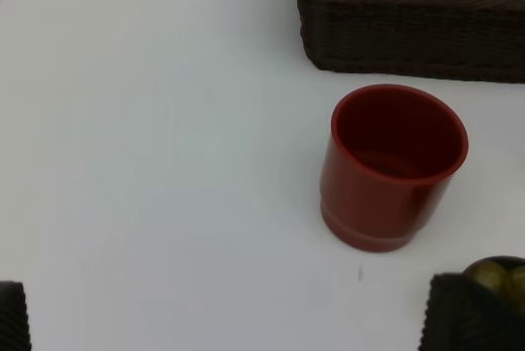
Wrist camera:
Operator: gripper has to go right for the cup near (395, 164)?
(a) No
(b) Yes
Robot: (b) Yes
